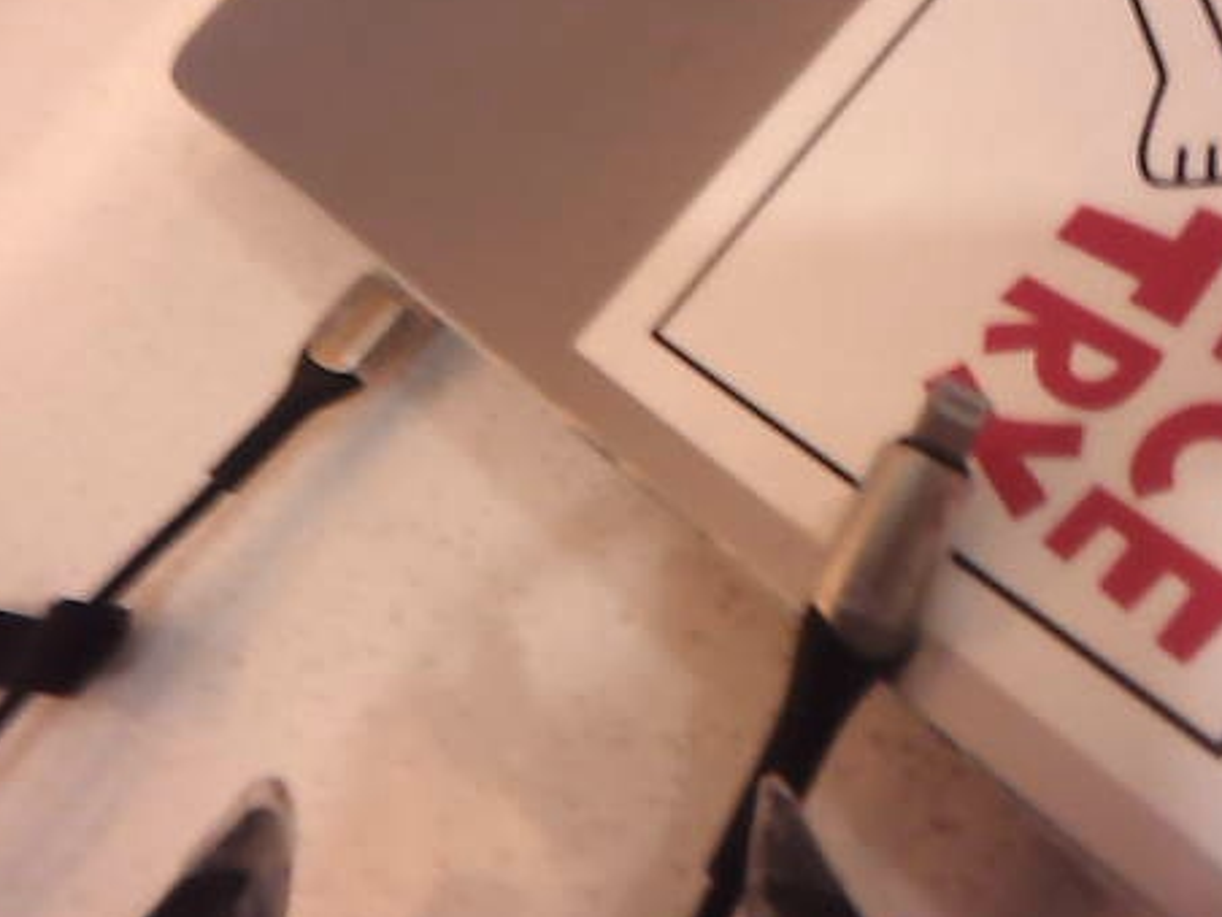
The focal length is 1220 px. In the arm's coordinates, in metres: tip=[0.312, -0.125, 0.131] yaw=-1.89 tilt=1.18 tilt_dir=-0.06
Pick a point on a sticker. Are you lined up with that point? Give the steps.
Sticker: pixel (1126, 166)
Spot straight below the gripper: (678, 906)
Offset right in the image ≈ 0.054 m
Offset up in the image ≈ 0.067 m
Image right, in the arm's axes = (cos(yaw), sin(yaw)) = (cos(-1.89), sin(-1.89)) = (-0.314, -0.949)
Image up, in the arm's axes = (-sin(yaw), cos(yaw)) = (0.949, -0.314)
Move = offset right × image right + offset up × image up = 0.054 × (-0.314, -0.949) + 0.067 × (0.949, -0.314) = (0.047, -0.072) m
Goal = tip + move = (0.312, -0.125) + (0.047, -0.072) = (0.359, -0.197) m
Distance to move = √(0.047² + (-0.072)²) = 0.086 m
Lined up (within 0.02 m)? 0.086 ≥ 0.02, so no
